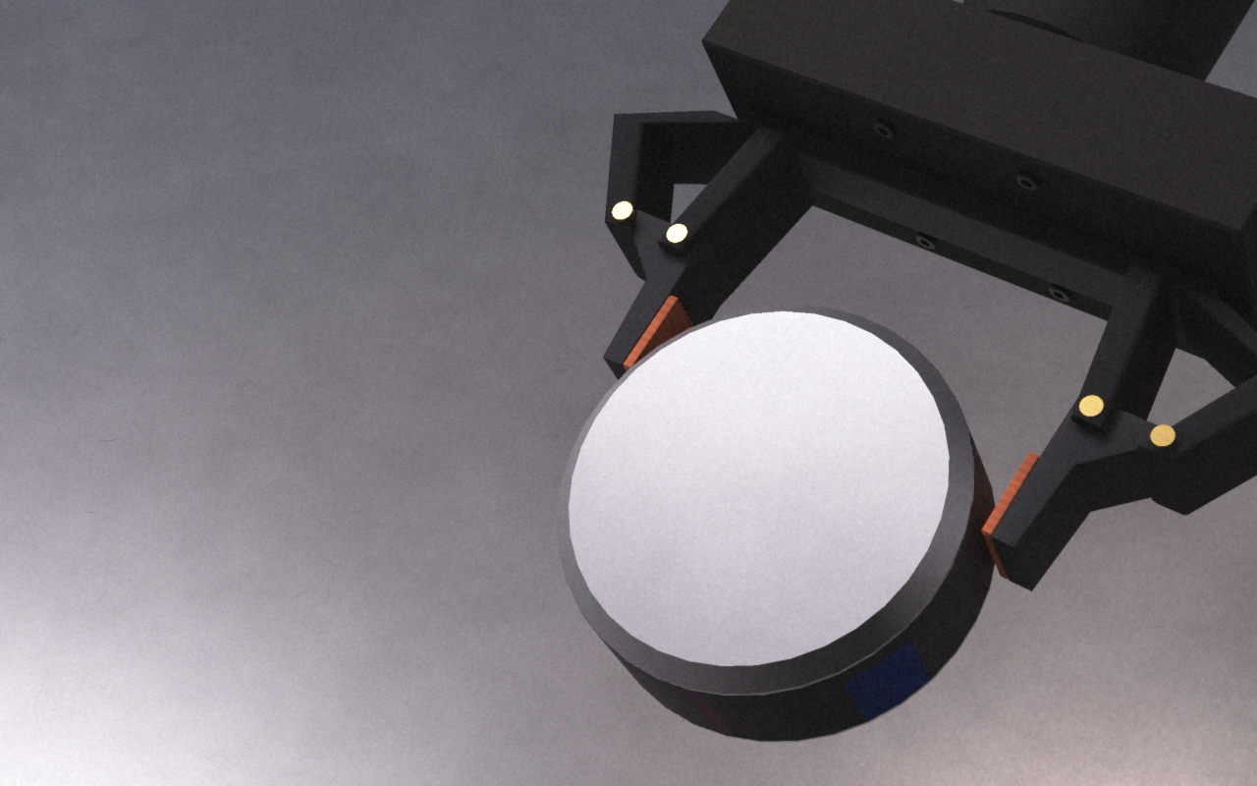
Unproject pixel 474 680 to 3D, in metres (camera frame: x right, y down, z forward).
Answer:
(-0.056, 0.104, 0.778)

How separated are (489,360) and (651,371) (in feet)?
1.517

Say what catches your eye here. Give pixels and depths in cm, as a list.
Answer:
- can (779, 523): 41.4 cm

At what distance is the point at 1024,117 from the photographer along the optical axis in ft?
1.400

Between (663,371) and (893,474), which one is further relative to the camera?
(663,371)

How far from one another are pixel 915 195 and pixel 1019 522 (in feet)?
0.268

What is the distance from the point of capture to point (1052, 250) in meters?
0.436

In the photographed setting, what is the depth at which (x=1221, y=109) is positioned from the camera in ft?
1.356

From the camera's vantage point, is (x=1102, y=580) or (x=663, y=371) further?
(x=1102, y=580)

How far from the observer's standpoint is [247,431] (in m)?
0.860

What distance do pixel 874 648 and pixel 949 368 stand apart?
0.523m

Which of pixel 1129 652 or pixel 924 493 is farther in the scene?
pixel 1129 652

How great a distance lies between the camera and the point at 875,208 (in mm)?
469

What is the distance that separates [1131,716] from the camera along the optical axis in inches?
30.88

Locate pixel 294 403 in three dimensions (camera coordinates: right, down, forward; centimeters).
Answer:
(-13.6, 0.4, 87.3)

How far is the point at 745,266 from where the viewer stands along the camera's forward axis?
1.568 ft

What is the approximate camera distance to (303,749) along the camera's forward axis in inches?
29.59

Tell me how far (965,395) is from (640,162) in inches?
17.73
